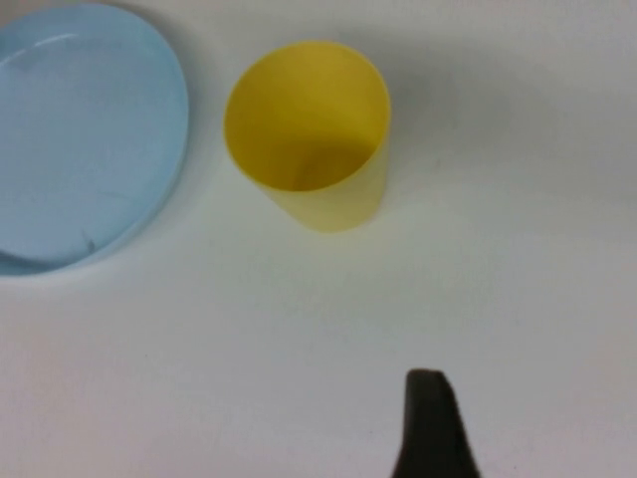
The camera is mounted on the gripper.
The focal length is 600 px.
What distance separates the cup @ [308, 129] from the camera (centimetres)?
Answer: 33.5
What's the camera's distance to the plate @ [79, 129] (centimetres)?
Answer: 39.5
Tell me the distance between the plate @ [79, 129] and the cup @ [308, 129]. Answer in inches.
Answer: 6.4
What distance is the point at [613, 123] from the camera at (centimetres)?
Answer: 33.2
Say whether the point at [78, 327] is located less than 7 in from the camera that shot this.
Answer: No
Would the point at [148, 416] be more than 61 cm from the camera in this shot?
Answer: No
